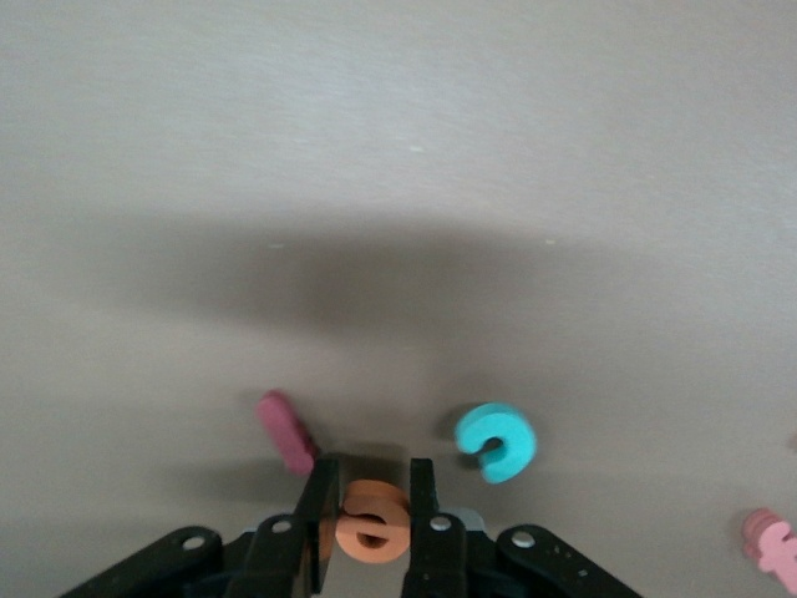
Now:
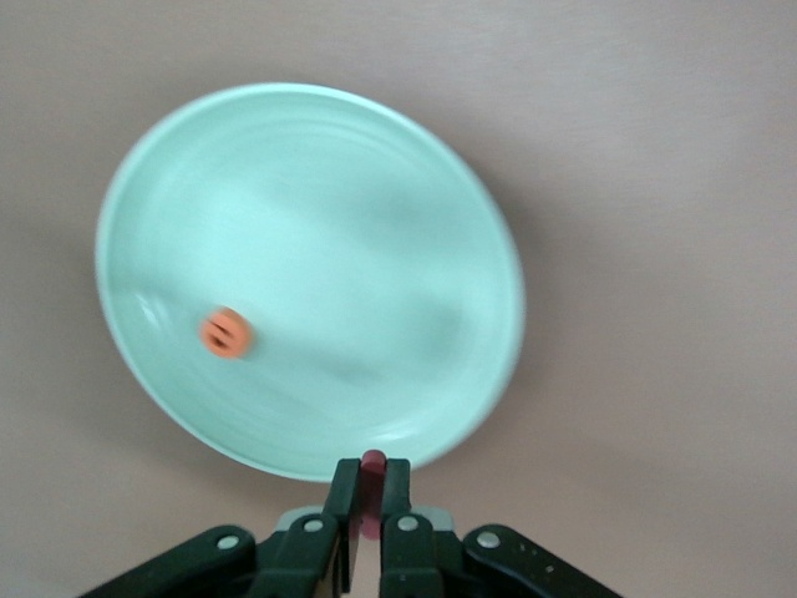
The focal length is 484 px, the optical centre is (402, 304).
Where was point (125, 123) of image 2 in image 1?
out of view
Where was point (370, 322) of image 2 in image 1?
out of view
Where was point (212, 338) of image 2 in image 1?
out of view
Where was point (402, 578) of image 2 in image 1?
on the gripper
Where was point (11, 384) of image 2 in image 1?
out of view
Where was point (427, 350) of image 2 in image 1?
out of view
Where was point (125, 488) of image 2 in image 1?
out of view
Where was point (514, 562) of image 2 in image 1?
on the gripper
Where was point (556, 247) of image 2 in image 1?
out of view
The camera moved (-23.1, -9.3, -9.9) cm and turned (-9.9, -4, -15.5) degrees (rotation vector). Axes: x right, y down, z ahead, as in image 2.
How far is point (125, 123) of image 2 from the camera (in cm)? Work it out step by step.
Match in image 1: out of view, so can't triangulate
Depth by eye: about 22.4 cm
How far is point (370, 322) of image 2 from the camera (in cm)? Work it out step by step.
Match in image 1: out of view, so can't triangulate
Depth by eye: about 24.4 cm
